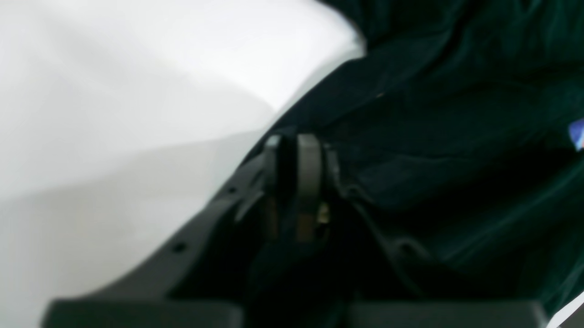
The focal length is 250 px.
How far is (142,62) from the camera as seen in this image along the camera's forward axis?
0.355ft

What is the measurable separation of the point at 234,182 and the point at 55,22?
3.96 inches

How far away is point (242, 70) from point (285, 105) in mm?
26

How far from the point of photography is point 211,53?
11.1 cm

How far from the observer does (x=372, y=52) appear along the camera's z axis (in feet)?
0.401

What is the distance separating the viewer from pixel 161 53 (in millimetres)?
108

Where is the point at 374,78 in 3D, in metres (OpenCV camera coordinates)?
(0.039, -0.044, 0.123)

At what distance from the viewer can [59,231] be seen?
0.122 meters

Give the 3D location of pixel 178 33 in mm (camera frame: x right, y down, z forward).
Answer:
(-52, -58, 107)

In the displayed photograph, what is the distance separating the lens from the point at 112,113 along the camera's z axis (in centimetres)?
11.2

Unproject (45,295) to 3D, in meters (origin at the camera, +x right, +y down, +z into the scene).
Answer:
(-0.136, 0.070, 0.131)

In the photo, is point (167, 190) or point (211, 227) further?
point (167, 190)

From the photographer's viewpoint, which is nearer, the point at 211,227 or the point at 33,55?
the point at 211,227

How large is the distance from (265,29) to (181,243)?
0.316ft

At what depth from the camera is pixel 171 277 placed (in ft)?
0.176

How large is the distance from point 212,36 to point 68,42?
0.195 feet

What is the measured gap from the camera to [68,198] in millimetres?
119

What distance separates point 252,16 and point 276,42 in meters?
0.015

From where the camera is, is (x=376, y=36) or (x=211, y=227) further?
(x=376, y=36)

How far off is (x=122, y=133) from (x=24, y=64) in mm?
45

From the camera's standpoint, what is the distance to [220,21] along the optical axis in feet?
0.355
